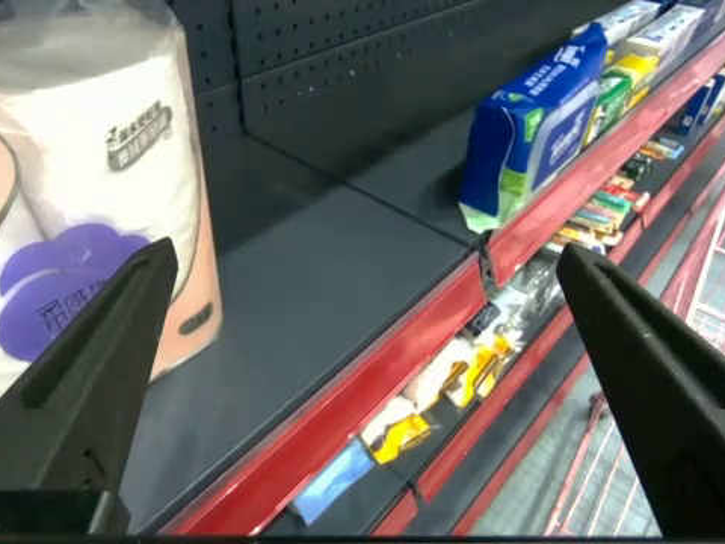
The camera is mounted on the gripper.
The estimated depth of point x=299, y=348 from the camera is 32.4 centimetres.
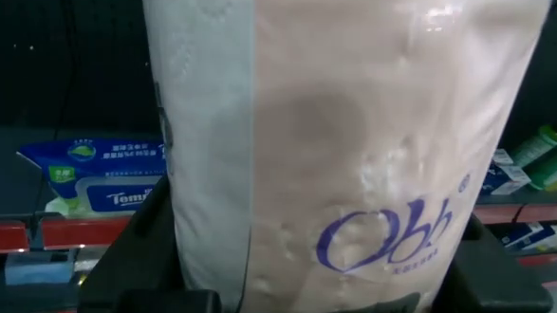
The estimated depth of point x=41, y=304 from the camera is 62.9 centimetres.
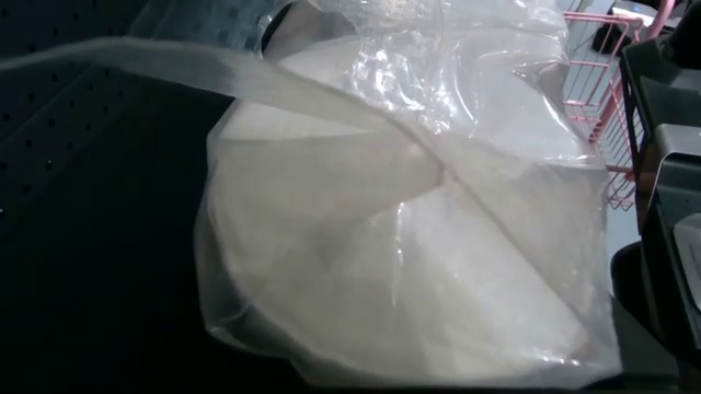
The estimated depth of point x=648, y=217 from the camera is 36.2 centimetres.
